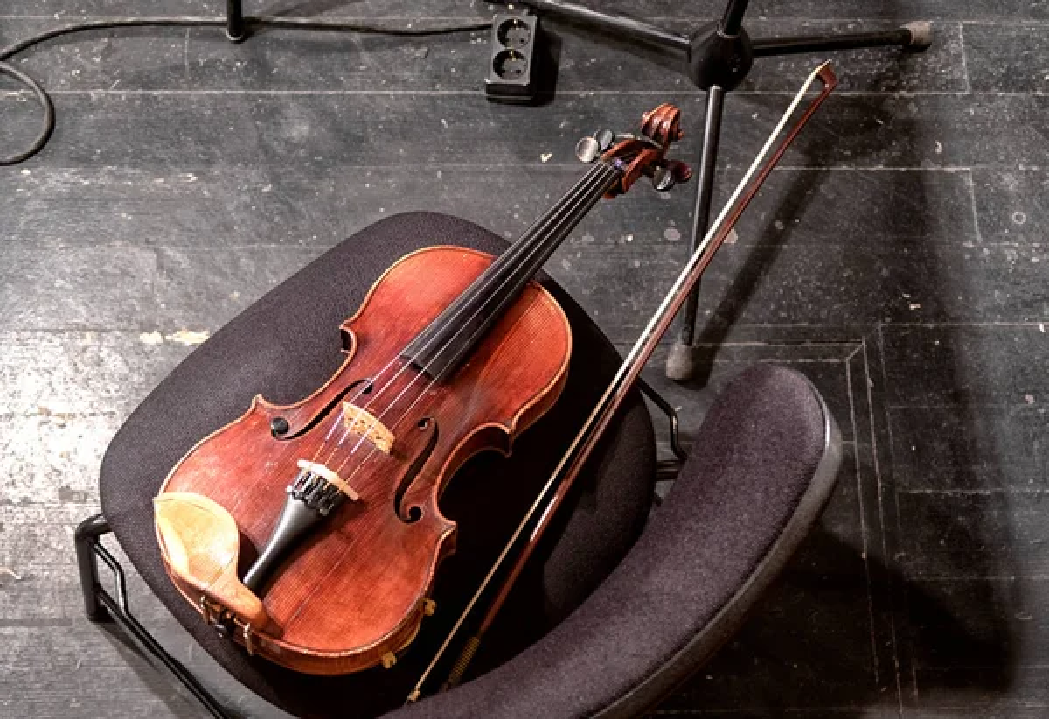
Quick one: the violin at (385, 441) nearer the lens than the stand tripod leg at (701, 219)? Yes.
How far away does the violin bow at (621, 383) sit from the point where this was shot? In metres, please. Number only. 1.54
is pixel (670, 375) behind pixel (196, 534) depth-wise Yes.
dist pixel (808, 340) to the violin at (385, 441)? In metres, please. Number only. 0.67
